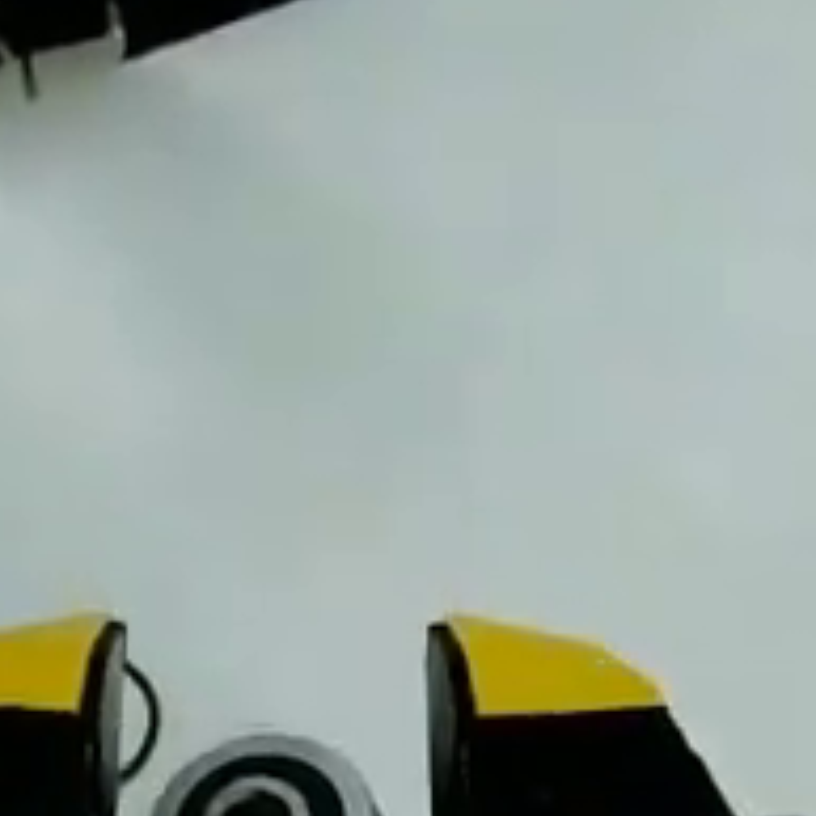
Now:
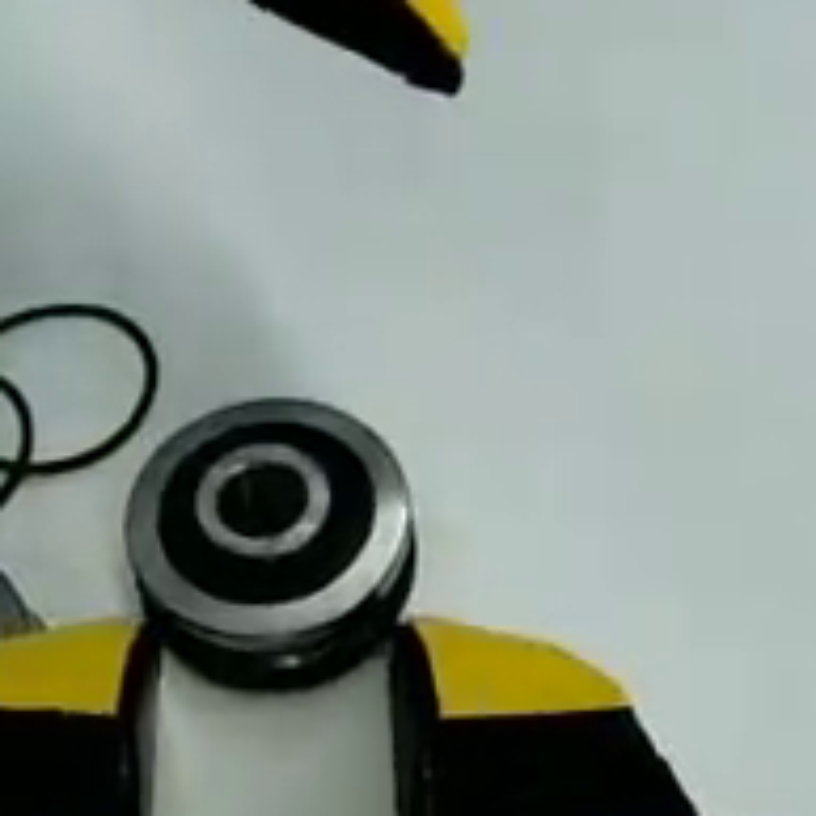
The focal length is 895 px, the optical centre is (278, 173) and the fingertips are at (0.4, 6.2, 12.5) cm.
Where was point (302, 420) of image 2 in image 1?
[285, 753]
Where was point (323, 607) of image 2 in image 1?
out of view
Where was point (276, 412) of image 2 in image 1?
[265, 746]
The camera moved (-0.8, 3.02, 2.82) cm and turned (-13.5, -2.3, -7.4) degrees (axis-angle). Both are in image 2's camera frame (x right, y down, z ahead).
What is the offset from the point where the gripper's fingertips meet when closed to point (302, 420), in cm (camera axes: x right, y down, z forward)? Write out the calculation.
Match in image 1: (285, 753)
Lens distortion: too large to triangulate
Depth ~ 13.2 cm
Right of the camera = (x - centre x) * depth / focal length = (302 - 278) * 13.2 / 895 = 0.4 cm
Down from the camera = (y - centre y) * depth / focal length = (420 - 173) * 13.2 / 895 = 3.6 cm
From the fingertips = (right, down, depth) - fingertips = (0.4, 3.6, 13.2) - (0.4, 6.2, 12.5) = (0.0, -2.6, 0.7) cm
Between the fingers? no
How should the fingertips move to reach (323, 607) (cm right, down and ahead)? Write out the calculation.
Match in image 1: out of view, so can't triangulate
Depth ~ 10.9 cm
Right of the camera ~ 0.6 cm
Down from the camera ~ 5.8 cm
From the fingertips = (right, down, depth) - fingertips = (0.6, 5.8, 10.9) - (0.4, 6.2, 12.5) = (0.2, -0.4, -1.6) cm
Between the fingers? yes
